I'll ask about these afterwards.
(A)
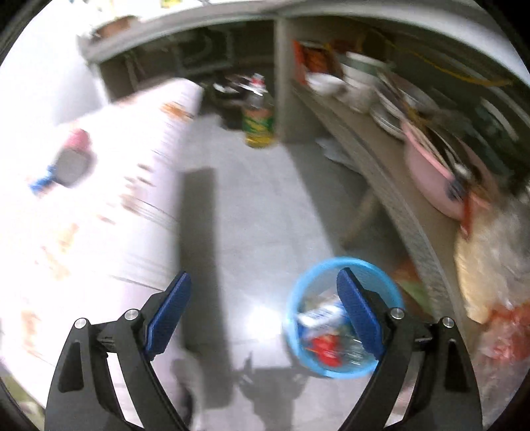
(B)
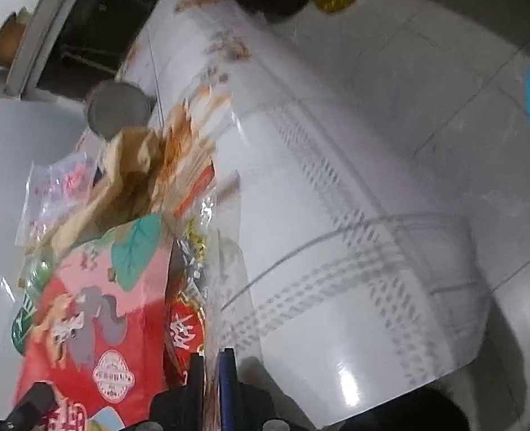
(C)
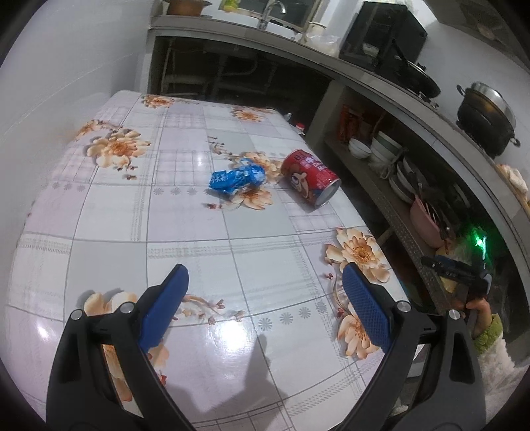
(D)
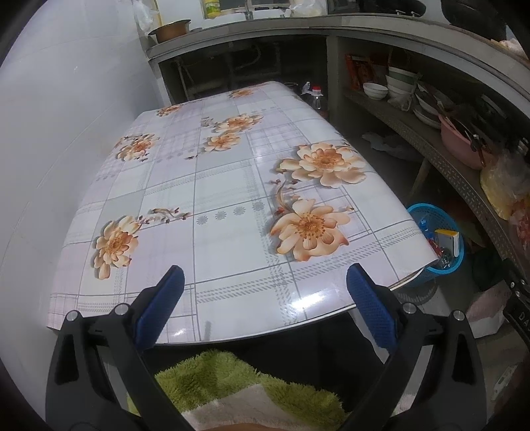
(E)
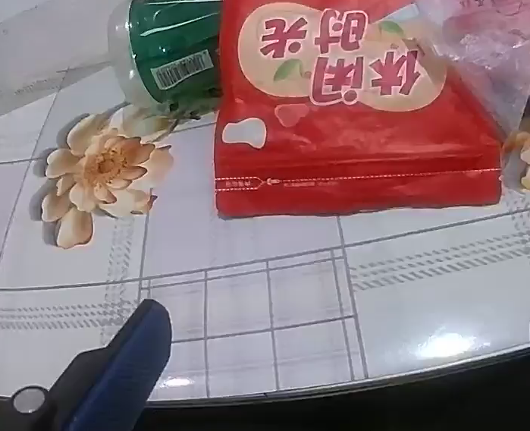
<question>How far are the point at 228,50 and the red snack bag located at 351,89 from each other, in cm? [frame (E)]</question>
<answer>6.8 cm.</answer>
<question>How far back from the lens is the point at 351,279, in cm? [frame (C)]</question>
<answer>10.6 cm.</answer>
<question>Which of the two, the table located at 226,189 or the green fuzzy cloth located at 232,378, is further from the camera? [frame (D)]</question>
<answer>The table.</answer>
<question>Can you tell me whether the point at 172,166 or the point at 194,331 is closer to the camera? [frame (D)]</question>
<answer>The point at 194,331.</answer>
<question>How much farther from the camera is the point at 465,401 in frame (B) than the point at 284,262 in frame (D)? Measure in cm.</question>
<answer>17.4 cm.</answer>
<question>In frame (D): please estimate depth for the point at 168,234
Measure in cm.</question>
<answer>24.3 cm.</answer>
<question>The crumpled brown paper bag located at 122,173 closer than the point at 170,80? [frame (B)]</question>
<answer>Yes.</answer>
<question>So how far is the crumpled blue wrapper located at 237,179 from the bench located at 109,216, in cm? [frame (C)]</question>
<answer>18.6 cm.</answer>
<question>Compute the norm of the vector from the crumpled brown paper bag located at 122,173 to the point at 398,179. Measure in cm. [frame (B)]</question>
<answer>19.2 cm.</answer>
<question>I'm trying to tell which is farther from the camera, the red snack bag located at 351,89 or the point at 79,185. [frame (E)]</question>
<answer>The point at 79,185.</answer>
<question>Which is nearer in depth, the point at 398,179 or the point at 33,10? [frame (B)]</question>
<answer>The point at 398,179.</answer>
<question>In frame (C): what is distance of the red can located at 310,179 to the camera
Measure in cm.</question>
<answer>31.3 cm.</answer>
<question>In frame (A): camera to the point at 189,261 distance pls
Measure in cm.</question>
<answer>65.0 cm.</answer>
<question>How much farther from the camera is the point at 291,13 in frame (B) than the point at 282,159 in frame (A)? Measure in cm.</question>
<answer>15.9 cm.</answer>
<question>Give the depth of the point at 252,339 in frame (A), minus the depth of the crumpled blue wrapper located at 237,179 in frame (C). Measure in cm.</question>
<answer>21.1 cm.</answer>
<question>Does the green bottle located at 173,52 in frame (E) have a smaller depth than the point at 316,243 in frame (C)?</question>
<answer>Yes.</answer>
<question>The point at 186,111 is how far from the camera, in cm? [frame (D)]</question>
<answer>57.0 cm.</answer>
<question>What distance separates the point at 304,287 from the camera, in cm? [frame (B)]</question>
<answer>11.8 cm.</answer>
